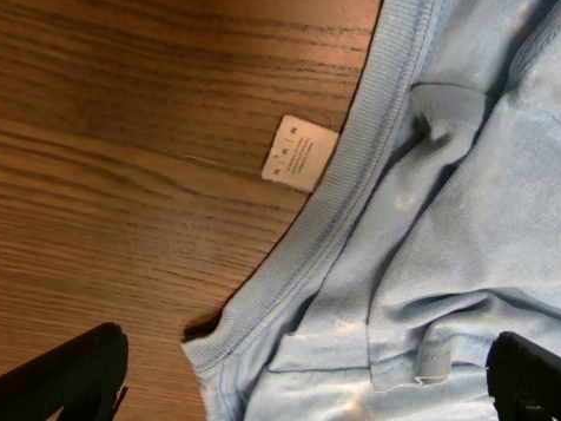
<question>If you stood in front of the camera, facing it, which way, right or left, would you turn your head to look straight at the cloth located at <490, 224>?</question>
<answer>left</answer>
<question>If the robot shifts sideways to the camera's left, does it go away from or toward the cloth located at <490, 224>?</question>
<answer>away from</answer>
